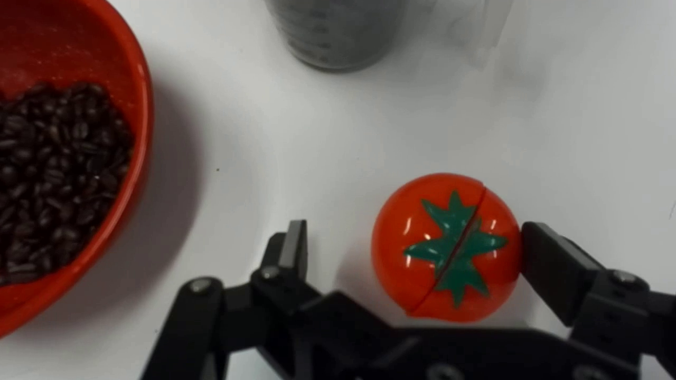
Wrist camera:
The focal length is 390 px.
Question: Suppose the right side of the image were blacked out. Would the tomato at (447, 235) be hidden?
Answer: Yes

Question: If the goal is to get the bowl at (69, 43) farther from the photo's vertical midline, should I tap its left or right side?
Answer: Right

